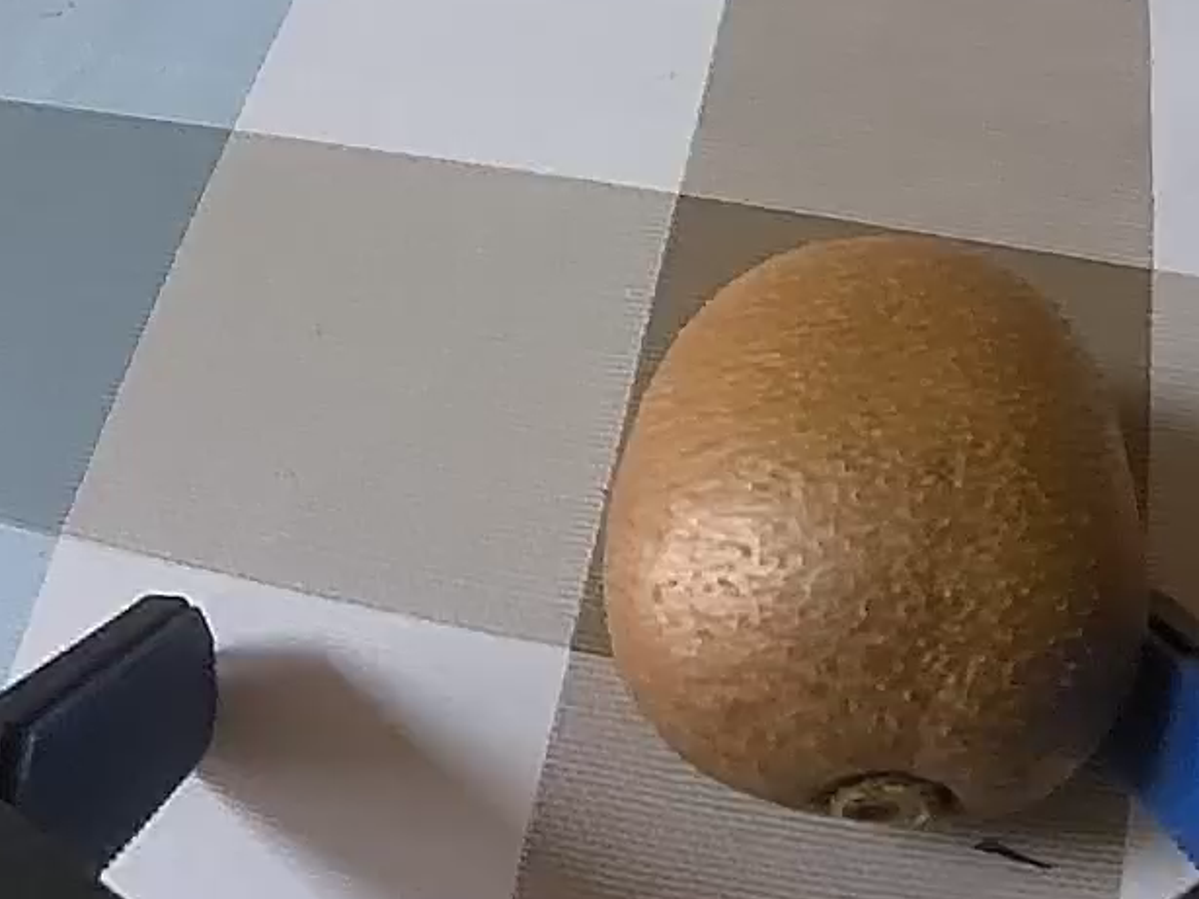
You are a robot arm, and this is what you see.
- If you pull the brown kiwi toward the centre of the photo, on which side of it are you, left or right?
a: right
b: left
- b
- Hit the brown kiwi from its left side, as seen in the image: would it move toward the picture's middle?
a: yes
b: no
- b
